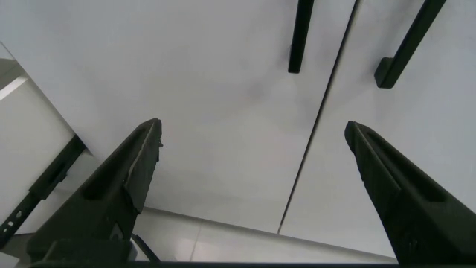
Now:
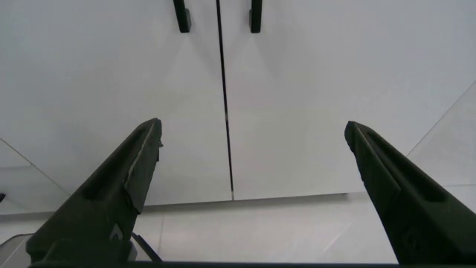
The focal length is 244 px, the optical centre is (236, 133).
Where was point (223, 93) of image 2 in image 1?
[310, 136]
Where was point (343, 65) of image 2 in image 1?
out of view
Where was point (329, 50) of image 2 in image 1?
[466, 119]
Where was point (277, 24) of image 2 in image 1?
[410, 80]
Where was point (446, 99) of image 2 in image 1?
out of view
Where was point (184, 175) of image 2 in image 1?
[235, 198]
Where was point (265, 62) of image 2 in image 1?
[375, 116]
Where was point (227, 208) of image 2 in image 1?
[268, 237]
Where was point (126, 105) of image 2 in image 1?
[199, 124]
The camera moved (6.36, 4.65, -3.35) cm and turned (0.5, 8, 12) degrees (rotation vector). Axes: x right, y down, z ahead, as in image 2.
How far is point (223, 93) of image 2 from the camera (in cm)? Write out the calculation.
Same point in image 1: (310, 136)
Lens distortion: small
With the camera's turn undone = (310, 136) rotated by (-0.5, -8, -12) degrees = (274, 127)
Parallax in x = 274 − 223 = 51 px
Pixels from centre = 274 − 236 = 38 px
Depth = (focal length × move right − pixels from centre × move ahead) / parallax = (244 × 6.36 − 38 × (-3.35)) / 51 = (1551.84 − (-127.3)) / 51 = 1679.14 / 51 = 32.9 cm
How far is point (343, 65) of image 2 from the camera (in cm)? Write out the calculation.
Same point in image 1: out of view, so can't triangulate
Estimated depth ≈ 30.0 cm
